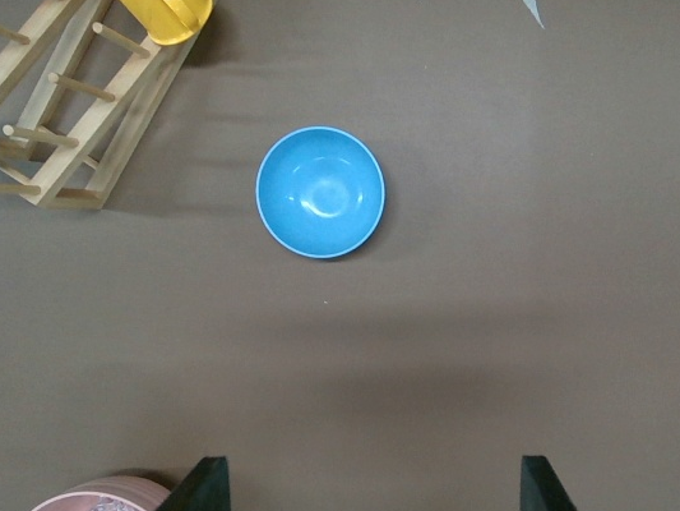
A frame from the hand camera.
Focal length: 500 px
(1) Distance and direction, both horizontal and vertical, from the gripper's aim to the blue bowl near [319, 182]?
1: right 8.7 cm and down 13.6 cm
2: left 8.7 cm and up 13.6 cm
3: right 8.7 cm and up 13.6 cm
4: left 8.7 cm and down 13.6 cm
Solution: 2
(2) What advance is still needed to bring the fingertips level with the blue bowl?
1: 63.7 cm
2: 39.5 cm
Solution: 2
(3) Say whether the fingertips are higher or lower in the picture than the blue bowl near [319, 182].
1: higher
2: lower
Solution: 2
